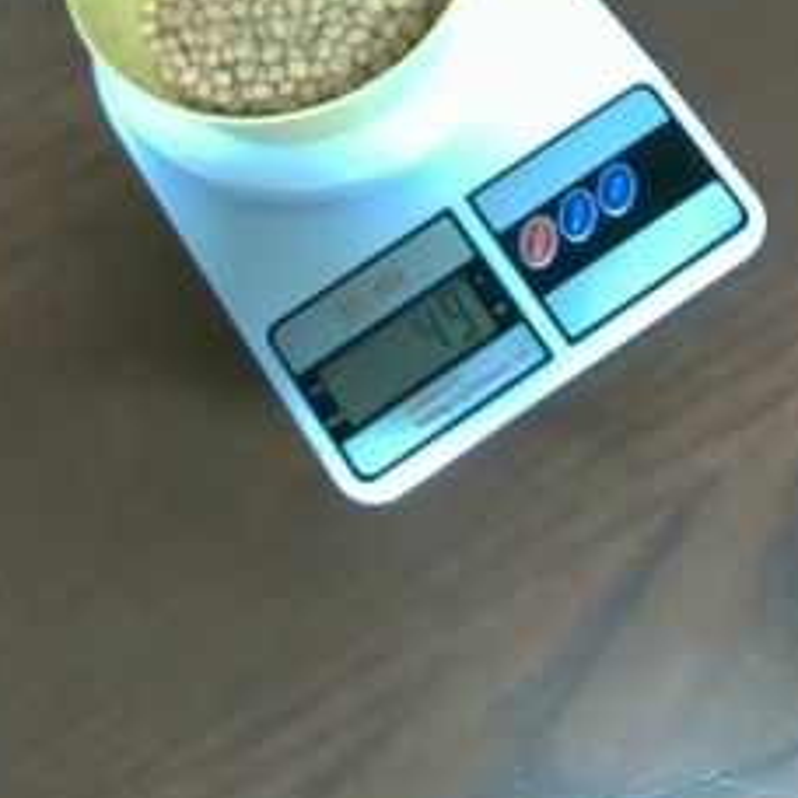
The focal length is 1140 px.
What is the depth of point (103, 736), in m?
0.327
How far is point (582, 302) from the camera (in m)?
0.337
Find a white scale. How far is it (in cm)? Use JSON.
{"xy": [439, 278], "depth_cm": 34.0}
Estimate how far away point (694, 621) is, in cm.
31.9
